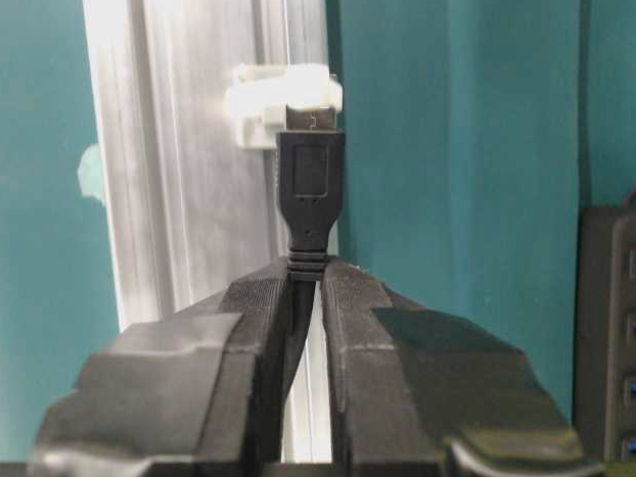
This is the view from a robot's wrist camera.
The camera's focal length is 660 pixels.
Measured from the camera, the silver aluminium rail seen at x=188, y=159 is 184 millimetres away.
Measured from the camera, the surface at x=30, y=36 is 182 millimetres away.
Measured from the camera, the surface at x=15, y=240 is 190 millimetres away.
